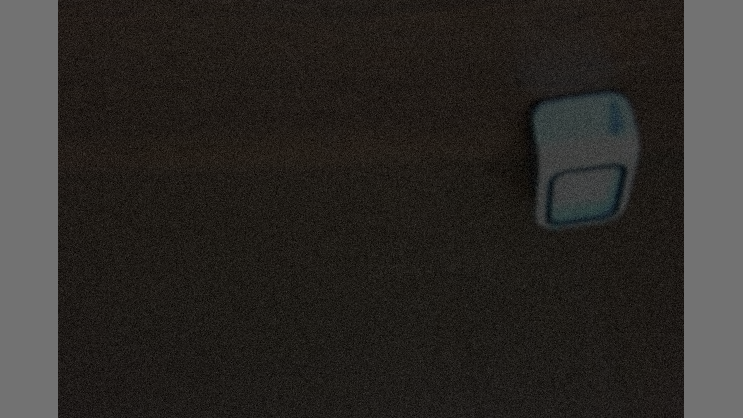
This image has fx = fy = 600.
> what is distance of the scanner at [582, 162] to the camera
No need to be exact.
about 527 mm
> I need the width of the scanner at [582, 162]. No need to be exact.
about 95 mm
